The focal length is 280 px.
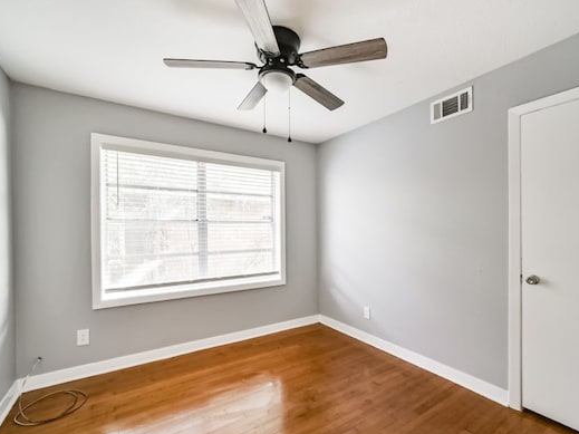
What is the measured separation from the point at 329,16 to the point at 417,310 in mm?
2509

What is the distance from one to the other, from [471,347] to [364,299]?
3.85 feet

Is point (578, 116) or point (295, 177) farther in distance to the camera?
point (295, 177)

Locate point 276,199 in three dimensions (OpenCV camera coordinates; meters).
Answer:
(-0.17, -0.24, 3.69)

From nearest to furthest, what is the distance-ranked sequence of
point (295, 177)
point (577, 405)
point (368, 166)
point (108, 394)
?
point (577, 405) < point (108, 394) < point (368, 166) < point (295, 177)

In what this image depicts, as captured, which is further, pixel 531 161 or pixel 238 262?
pixel 238 262

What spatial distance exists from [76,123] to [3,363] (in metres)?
1.96

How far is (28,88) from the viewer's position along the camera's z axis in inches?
93.5

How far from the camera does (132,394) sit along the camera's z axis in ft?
7.39

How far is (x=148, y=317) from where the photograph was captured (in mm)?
2785

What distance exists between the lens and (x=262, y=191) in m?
3.60

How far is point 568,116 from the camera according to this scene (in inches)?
69.0

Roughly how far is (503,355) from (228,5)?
294cm

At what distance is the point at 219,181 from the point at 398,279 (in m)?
2.25

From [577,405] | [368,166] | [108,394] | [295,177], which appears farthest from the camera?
[295,177]

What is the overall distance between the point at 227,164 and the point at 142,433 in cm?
250

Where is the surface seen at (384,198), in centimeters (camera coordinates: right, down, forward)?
(104, -21, 303)

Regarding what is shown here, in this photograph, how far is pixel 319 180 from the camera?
395 cm

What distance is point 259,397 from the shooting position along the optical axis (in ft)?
7.06

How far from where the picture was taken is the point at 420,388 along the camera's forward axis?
7.37 feet

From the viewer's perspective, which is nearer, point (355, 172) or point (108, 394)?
point (108, 394)

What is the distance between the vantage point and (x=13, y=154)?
231 cm

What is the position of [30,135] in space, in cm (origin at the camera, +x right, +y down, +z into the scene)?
(-214, -67, 237)
